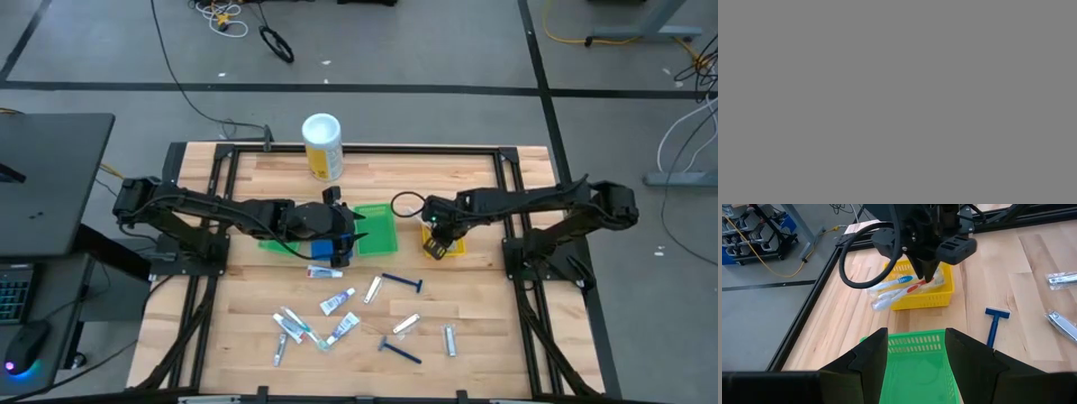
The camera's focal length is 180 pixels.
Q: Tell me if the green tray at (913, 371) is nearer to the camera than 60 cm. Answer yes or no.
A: Yes
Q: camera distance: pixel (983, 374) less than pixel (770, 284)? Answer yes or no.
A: Yes
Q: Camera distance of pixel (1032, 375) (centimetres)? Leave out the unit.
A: 4.4
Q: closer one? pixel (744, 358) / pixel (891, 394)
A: pixel (891, 394)
